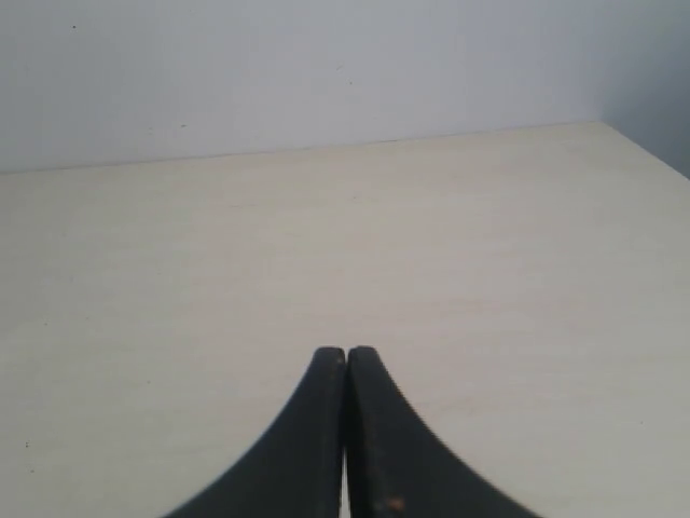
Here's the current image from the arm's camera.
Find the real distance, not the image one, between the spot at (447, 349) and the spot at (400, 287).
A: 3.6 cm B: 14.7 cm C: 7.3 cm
C
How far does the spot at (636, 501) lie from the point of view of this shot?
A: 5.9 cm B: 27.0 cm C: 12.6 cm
B
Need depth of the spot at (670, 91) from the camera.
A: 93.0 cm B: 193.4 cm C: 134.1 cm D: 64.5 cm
D
